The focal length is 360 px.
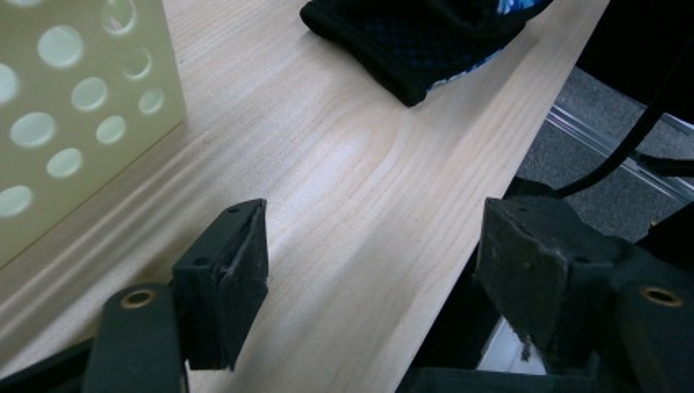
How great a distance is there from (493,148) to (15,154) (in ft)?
0.542

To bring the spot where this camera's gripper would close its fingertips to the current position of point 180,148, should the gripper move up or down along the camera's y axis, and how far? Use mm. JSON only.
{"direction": "up", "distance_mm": 25}

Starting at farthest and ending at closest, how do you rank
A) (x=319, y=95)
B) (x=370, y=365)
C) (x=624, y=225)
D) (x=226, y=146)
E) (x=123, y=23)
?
(x=624, y=225) > (x=319, y=95) > (x=226, y=146) > (x=370, y=365) > (x=123, y=23)

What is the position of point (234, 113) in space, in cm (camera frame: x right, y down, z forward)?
(-4.5, -3.3, 14.2)

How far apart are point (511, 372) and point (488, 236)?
0.427 ft

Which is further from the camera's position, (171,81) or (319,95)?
(319,95)

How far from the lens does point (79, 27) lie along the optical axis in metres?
0.077

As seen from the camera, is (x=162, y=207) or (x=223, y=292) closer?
(x=223, y=292)

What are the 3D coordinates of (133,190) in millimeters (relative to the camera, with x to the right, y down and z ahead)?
(-73, -2, 120)

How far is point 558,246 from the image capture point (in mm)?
72

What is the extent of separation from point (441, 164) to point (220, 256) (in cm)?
10.9

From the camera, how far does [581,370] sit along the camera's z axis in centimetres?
7.0

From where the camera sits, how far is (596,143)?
1.028 metres

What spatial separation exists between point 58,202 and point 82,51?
0.049 meters

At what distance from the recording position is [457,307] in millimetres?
209

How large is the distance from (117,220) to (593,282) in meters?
0.131

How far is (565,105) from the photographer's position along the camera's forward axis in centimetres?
106.7

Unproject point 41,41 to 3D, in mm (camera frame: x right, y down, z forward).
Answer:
(-62, -32, 72)

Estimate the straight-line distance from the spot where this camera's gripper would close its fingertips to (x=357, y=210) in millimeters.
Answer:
22

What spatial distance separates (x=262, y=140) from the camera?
14.0 centimetres

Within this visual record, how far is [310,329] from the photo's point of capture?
11.2 centimetres

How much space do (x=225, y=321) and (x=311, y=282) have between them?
0.054 metres

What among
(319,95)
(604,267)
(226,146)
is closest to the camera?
(604,267)

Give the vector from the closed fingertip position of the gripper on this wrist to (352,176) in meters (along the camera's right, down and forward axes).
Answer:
(-0.007, -0.016, 0.027)

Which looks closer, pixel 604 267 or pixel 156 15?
pixel 604 267

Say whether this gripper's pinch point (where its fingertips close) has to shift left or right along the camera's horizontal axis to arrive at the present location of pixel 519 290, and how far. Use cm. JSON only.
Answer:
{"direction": "right", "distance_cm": 3.0}

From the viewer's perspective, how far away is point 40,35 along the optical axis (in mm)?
71
